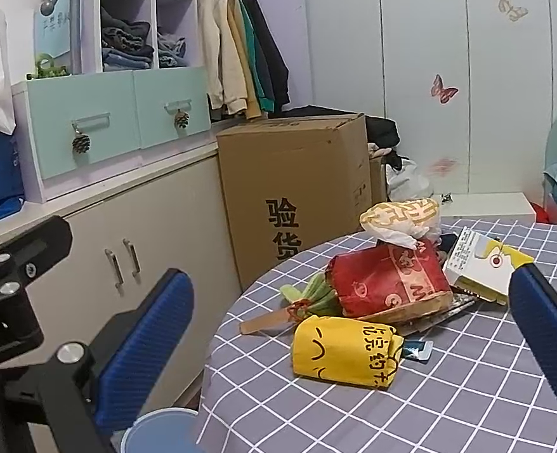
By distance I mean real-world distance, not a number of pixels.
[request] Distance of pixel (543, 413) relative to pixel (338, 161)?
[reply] about 38.5 inches
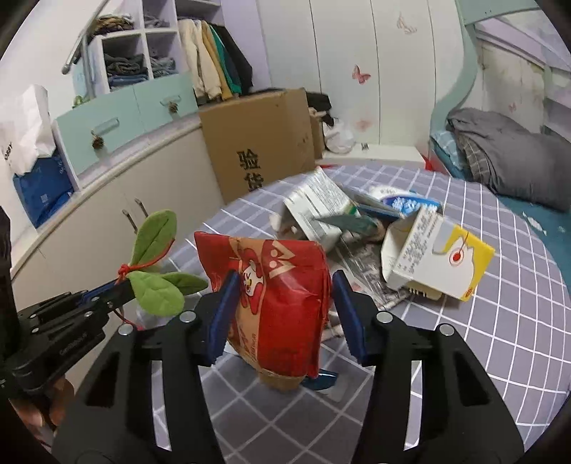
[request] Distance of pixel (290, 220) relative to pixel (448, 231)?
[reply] about 5.2 inches
